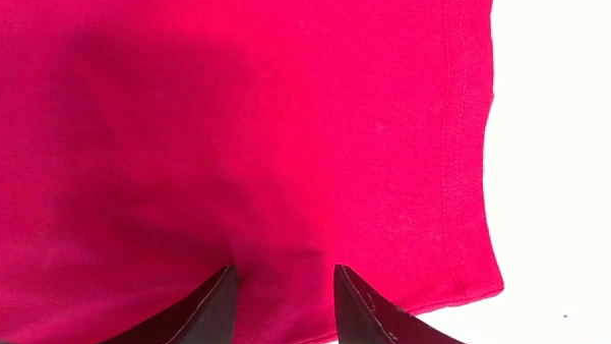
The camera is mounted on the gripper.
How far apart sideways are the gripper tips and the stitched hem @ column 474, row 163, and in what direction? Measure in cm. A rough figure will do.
9cm right.

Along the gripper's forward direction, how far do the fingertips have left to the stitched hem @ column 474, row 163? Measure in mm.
55mm.

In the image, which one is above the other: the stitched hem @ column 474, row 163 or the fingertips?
The stitched hem @ column 474, row 163.

